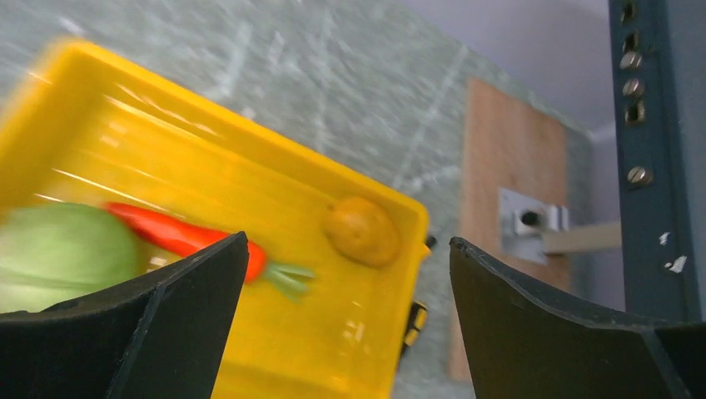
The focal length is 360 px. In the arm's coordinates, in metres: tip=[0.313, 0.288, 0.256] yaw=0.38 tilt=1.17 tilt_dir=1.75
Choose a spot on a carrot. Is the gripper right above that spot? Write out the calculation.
Carrot: pixel (179, 237)
Where the gripper would land: (252, 271)
Offset right in the image ~ -0.069 m
Offset up in the image ~ 0.027 m
Image right, in the arm's axes = (cos(yaw), sin(yaw)) = (cos(0.38), sin(0.38)) = (0.929, 0.371)
Image up, in the arm's axes = (-sin(yaw), cos(yaw)) = (-0.371, 0.929)
Move = offset right * image right + offset up * image up = -0.069 * (0.929, 0.371) + 0.027 * (-0.371, 0.929) = (-0.074, -0.001) m
New position = tip + move = (0.313, 0.288) + (-0.074, -0.001) = (0.239, 0.287) m
Length of the move = sqrt((-0.074)**2 + (-0.001)**2) = 0.074 m
Lined up (within 0.02 m)? 0.074 >= 0.02, so no
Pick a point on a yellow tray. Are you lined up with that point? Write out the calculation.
Yellow tray: pixel (250, 150)
Where the gripper would land: (252, 271)
Offset right in the image ~ -0.015 m
Offset up in the image ~ 0.120 m
Image right, in the arm's axes = (cos(yaw), sin(yaw)) = (cos(0.38), sin(0.38)) = (0.929, 0.371)
Image up, in the arm's axes = (-sin(yaw), cos(yaw)) = (-0.371, 0.929)
Move = offset right * image right + offset up * image up = -0.015 * (0.929, 0.371) + 0.120 * (-0.371, 0.929) = (-0.058, 0.106) m
New position = tip + move = (0.313, 0.288) + (-0.058, 0.106) = (0.255, 0.394) m
Length of the move = sqrt((-0.058)**2 + 0.106**2) = 0.121 m
Lined up (within 0.02 m)? 0.121 >= 0.02, so no
